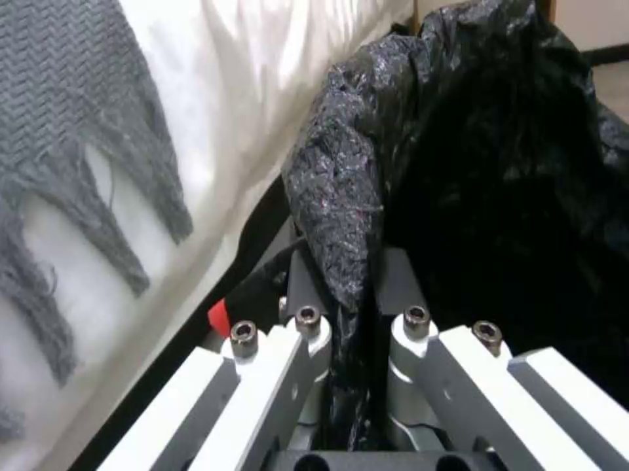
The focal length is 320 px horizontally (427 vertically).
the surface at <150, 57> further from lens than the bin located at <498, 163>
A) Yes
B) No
A) Yes
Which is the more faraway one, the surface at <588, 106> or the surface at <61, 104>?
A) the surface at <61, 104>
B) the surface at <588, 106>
A) the surface at <61, 104>
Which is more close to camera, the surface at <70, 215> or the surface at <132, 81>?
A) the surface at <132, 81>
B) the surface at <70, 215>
B) the surface at <70, 215>
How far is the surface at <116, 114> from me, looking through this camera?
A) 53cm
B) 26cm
B) 26cm
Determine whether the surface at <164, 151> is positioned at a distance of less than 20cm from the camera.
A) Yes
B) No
B) No
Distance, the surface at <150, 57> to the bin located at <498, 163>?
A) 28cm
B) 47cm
A) 28cm
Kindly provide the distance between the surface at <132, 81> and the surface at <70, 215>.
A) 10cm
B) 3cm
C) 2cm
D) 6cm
A) 10cm
